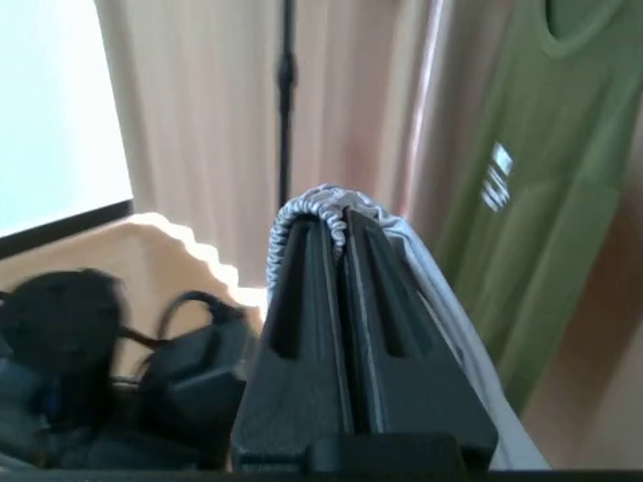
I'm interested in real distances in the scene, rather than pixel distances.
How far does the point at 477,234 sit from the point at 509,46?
0.249 m

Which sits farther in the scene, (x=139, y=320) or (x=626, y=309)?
(x=139, y=320)

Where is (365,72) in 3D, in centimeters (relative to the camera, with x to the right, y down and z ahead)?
(6.8, -26.4, 68.2)

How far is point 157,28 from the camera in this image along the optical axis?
1.010 m

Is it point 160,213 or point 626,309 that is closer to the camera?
point 626,309

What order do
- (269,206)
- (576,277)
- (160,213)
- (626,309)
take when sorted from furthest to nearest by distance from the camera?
(160,213) → (269,206) → (626,309) → (576,277)

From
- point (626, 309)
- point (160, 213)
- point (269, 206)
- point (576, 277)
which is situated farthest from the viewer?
point (160, 213)

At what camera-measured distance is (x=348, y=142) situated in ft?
2.501

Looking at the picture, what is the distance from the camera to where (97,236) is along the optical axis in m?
1.691

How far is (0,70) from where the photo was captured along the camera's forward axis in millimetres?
1235

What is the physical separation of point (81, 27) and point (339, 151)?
1.061 m

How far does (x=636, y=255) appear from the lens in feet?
1.800

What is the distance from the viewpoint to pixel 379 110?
2.263ft

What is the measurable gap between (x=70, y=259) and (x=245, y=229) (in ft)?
2.815

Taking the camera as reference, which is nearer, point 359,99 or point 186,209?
point 359,99

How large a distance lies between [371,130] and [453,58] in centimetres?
17.2

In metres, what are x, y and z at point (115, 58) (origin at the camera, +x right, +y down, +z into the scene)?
(-0.581, -0.517, 1.193)

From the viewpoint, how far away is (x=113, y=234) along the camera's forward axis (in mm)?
1696

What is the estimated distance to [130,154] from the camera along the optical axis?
54.96 inches

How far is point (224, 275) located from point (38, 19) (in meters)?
0.935

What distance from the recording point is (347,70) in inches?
27.71

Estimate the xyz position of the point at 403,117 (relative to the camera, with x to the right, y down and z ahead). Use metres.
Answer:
(0.125, -0.189, 0.665)

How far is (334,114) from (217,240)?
0.650 m
